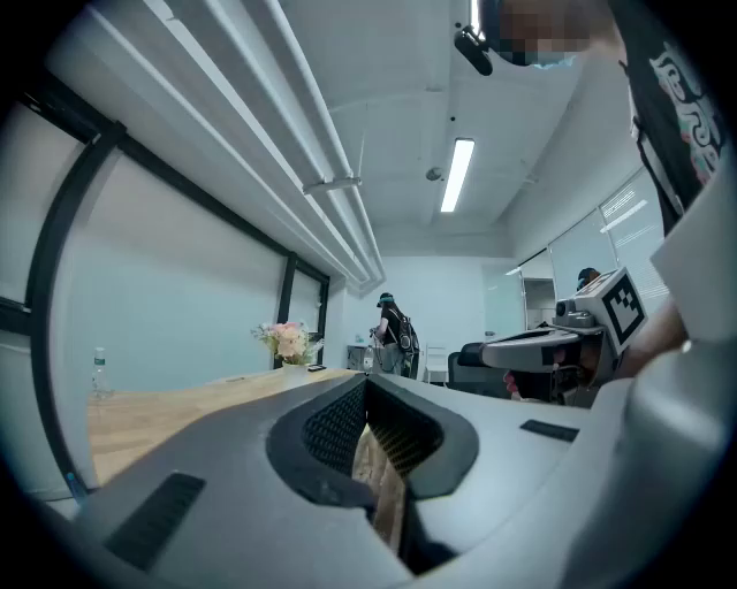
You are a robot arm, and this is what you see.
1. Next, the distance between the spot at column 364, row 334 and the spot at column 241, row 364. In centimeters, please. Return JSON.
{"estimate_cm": 241.9}
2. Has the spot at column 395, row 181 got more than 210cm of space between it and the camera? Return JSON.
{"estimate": true}
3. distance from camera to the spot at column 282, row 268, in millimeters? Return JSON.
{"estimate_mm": 1704}
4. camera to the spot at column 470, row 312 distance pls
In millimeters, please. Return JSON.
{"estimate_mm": 3085}
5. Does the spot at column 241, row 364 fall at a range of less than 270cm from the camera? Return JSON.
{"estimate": true}
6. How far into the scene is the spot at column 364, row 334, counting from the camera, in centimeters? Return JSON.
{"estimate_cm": 337.3}
